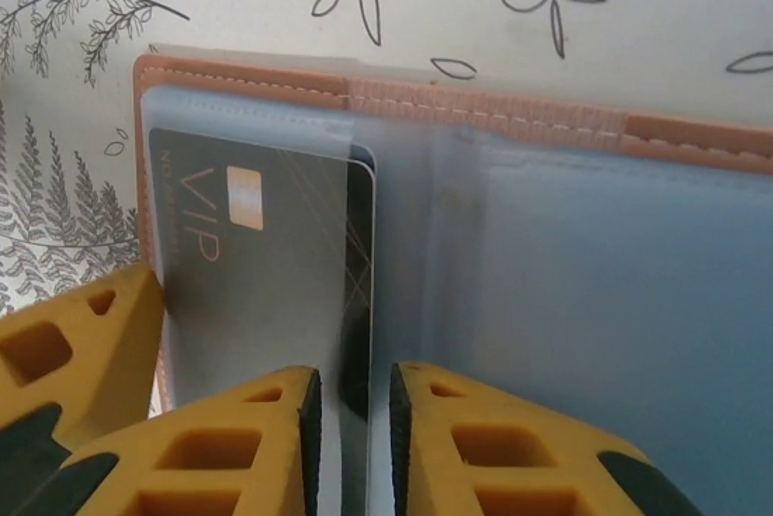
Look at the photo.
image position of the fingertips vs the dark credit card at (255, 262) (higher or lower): lower
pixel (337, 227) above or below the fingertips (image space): above
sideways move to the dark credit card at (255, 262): 0.020 m to the left
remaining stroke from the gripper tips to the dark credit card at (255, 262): 0.025 m
